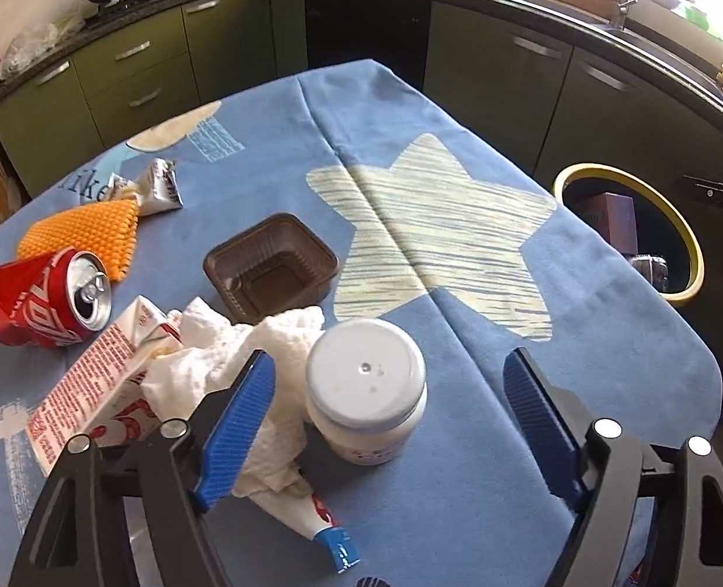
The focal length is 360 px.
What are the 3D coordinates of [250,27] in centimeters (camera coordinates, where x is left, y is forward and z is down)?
(49.3, 116.2, -110.5)

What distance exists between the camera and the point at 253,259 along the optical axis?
9.11 inches

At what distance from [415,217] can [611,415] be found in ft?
0.653

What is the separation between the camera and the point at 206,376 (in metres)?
0.131

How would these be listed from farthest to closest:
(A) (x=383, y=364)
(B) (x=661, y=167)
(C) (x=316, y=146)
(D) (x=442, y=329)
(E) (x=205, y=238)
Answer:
(B) (x=661, y=167)
(C) (x=316, y=146)
(E) (x=205, y=238)
(D) (x=442, y=329)
(A) (x=383, y=364)

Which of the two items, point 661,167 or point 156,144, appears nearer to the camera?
point 156,144

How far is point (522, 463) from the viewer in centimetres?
16.5

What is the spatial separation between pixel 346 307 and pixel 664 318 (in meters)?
0.247

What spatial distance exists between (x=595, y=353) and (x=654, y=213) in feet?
1.141

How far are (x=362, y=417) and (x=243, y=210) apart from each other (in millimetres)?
218

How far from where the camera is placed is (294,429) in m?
0.158

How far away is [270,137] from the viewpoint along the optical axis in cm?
32.9

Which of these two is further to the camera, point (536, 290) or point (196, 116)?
point (196, 116)

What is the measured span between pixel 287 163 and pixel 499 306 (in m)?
0.218

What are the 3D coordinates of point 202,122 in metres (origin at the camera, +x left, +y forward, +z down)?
(0.172, 0.323, -0.177)

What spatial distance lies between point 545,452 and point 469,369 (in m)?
0.125

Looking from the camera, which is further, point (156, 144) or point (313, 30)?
point (313, 30)

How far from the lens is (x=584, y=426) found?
2.71 inches

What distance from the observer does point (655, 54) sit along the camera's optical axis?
57.7 cm

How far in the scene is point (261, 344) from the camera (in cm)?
14.0

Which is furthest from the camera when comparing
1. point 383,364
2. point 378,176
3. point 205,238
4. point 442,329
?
point 378,176

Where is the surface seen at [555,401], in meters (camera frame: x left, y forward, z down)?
(-0.048, 0.079, 0.028)

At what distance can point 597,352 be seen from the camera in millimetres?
200
